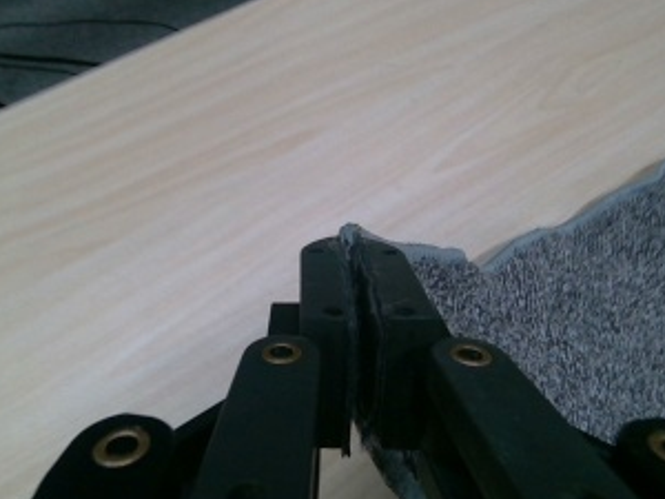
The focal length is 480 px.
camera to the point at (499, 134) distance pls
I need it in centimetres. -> 25.7 centimetres.
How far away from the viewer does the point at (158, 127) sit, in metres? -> 0.261 metres.
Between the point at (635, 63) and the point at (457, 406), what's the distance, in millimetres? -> 294 millimetres.
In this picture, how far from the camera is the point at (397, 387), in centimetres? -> 8.0 centimetres.
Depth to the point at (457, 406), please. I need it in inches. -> 2.5 inches.
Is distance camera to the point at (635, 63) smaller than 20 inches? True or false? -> True.
